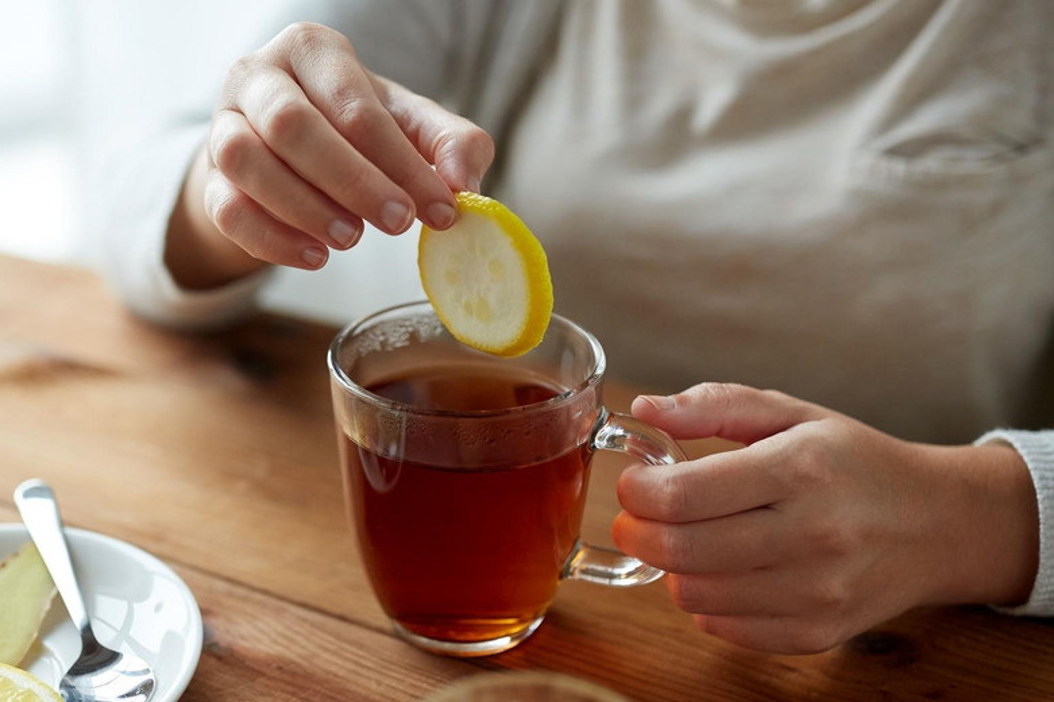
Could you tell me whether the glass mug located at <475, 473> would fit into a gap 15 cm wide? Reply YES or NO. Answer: YES
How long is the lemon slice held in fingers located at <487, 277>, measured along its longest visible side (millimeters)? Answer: 50
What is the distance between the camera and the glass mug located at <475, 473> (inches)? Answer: 19.1
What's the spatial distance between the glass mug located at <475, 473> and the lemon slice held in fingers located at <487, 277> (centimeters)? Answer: 5.7
